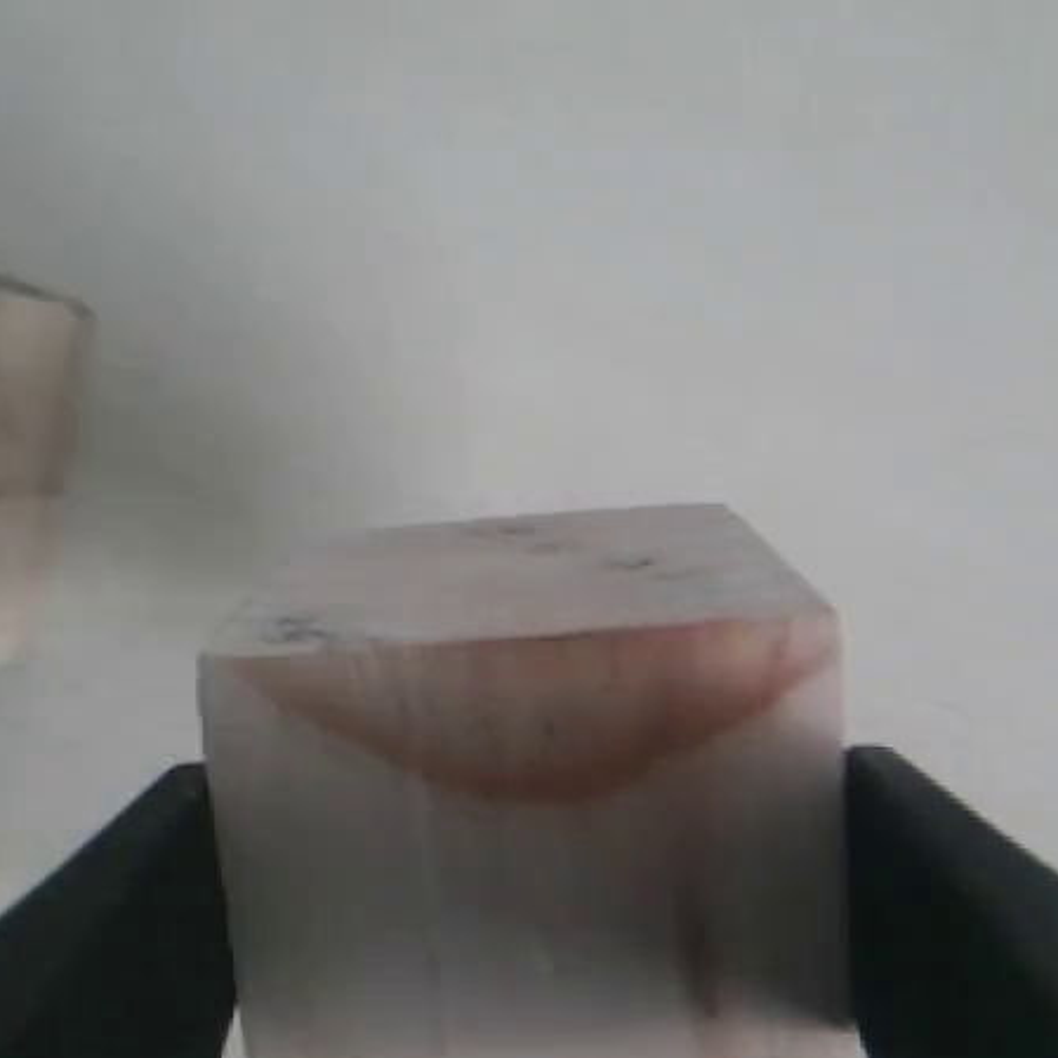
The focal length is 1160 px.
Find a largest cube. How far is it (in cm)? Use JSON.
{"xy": [524, 755], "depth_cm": 9.8}
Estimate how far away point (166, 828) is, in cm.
10.1
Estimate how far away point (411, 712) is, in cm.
9.7
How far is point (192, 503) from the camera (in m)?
0.264
